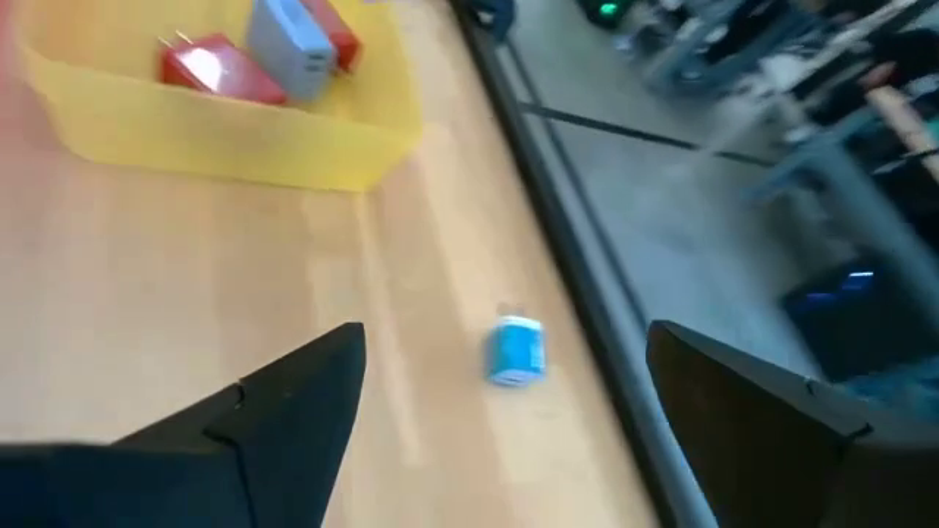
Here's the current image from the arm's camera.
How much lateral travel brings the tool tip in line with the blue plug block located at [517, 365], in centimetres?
Should be 1.8 cm right.
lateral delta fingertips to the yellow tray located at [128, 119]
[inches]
6.7 in left to line up with the yellow tray located at [128, 119].
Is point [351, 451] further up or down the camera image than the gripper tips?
In the camera image, point [351, 451] appears further down.
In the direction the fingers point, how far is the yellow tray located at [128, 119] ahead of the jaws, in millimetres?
Roughly 134 mm.
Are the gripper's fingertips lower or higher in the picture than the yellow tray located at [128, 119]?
In the picture, the gripper's fingertips appear lower than the yellow tray located at [128, 119].
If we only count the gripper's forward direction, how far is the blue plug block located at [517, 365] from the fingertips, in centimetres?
Something like 14.4 cm.
